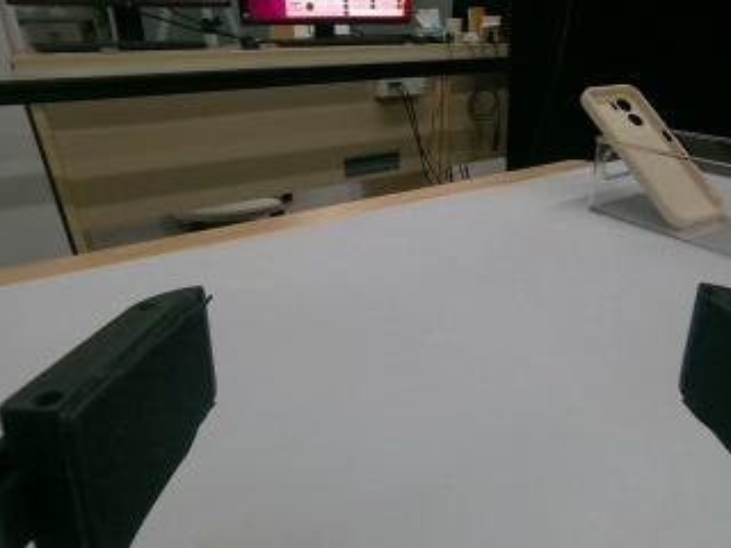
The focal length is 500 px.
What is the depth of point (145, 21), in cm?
159.8
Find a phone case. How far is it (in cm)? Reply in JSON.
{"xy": [684, 197], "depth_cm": 46.2}
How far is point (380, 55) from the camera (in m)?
1.499
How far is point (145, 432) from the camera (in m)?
0.071
